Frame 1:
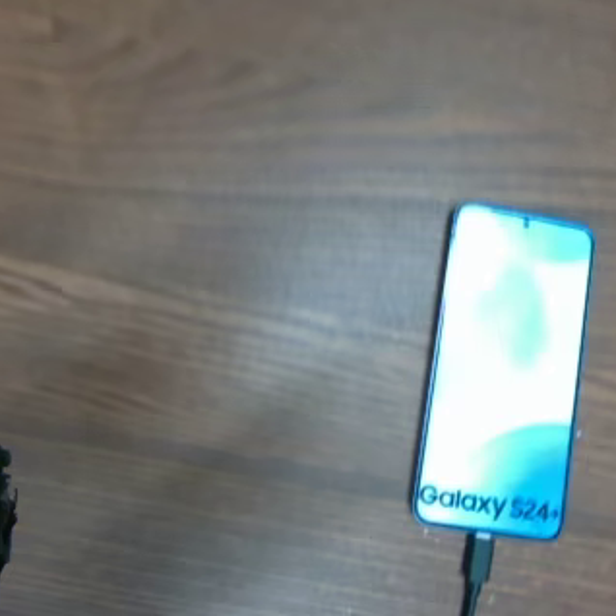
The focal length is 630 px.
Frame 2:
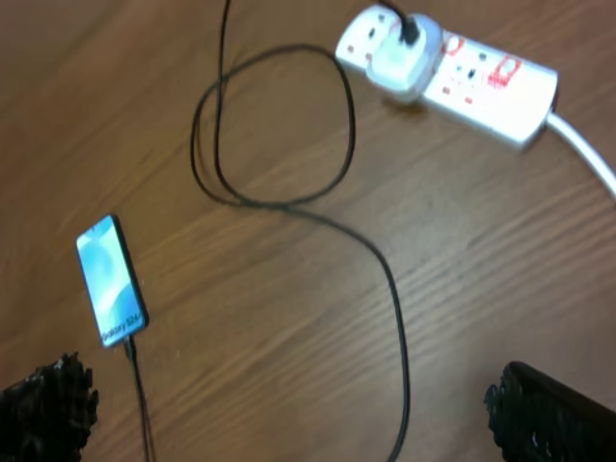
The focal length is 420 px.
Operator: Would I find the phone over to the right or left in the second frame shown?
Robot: left
